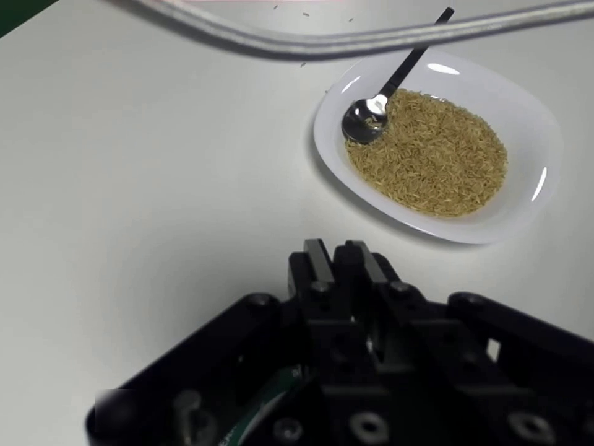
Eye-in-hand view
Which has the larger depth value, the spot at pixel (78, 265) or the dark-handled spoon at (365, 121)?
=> The dark-handled spoon at (365, 121).
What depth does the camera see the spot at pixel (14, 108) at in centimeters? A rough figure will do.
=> Approximately 40 centimetres.
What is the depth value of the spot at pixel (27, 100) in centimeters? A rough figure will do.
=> Approximately 41 centimetres.
